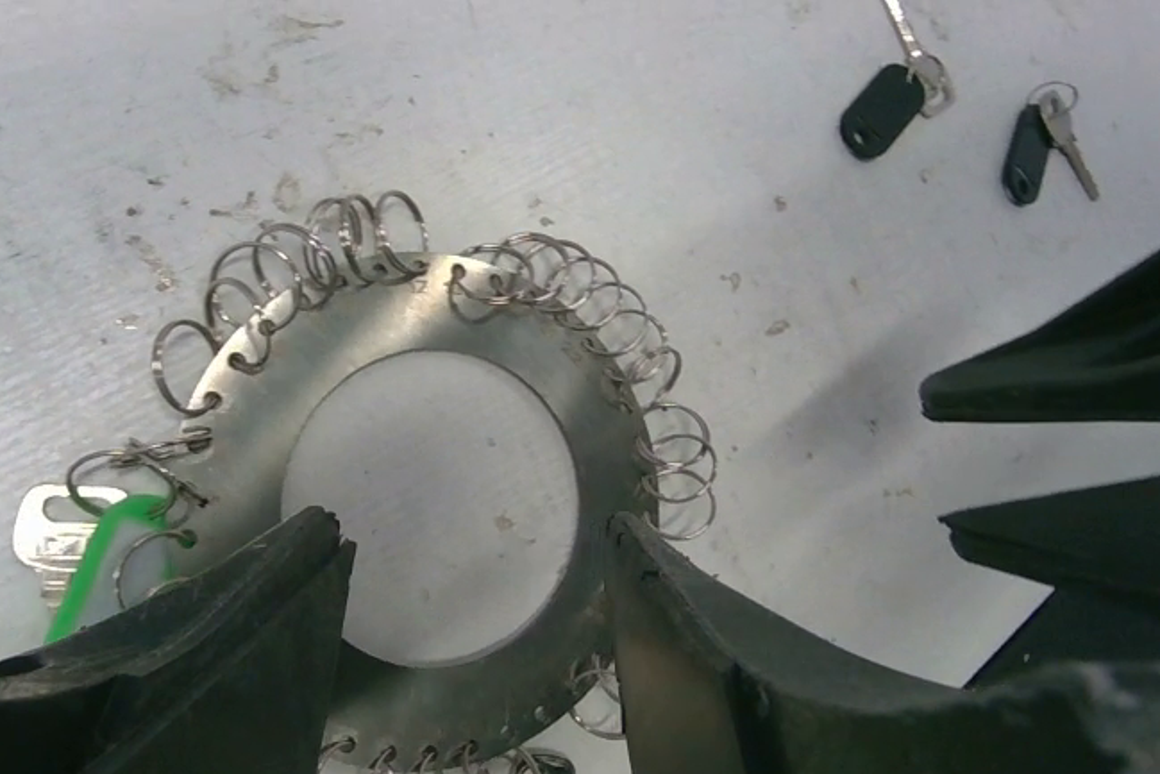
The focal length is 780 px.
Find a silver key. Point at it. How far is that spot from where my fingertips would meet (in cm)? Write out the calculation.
Where the fingertips would meet: pixel (469, 524), depth: about 14.9 cm
Silver key: pixel (1050, 106), depth: about 33.2 cm
Ahead = object depth - fingertip depth = 33.2 - 14.9 = 18.3 cm
Right of the fingertips: about 24.6 cm
Down from the fingertips: about -16.1 cm
Distance = sqrt(ahead^2 + right^2 + down^2) = sqrt(18.3^2 + 24.6^2 + (-16.1)^2) = 34.6 cm
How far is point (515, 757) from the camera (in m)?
0.218
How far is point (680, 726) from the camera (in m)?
0.084
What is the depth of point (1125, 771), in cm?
3.0
